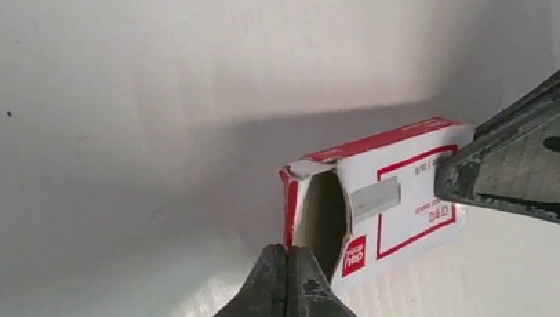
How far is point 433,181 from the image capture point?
0.608 feet

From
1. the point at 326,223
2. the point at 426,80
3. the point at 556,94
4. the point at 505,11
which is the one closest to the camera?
the point at 326,223

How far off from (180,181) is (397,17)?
0.09 m

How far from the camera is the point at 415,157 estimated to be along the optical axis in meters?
0.18

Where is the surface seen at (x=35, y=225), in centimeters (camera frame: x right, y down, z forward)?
(-5.3, 1.5, 12.9)

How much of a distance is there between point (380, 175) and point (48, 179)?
8.6 centimetres

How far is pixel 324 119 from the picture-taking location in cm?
17.6

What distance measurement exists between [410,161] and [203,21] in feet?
0.23

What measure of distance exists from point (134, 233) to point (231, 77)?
1.85 inches

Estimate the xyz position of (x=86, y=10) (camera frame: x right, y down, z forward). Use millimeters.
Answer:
(-43, -33, 135)

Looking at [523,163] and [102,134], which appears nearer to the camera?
[102,134]

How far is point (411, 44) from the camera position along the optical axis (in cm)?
19.7

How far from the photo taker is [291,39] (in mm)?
168

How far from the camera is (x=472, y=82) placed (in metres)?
0.22

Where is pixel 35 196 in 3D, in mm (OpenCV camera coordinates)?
(-53, 8, 129)

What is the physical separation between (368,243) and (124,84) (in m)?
0.08

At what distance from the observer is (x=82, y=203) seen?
0.443ft

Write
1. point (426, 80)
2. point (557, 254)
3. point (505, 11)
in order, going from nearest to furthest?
point (426, 80), point (505, 11), point (557, 254)

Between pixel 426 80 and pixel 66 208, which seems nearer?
pixel 66 208

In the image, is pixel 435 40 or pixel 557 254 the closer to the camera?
pixel 435 40

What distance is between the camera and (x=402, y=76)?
194mm

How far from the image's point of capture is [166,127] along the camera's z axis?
14.6 cm

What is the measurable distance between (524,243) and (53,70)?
0.19m
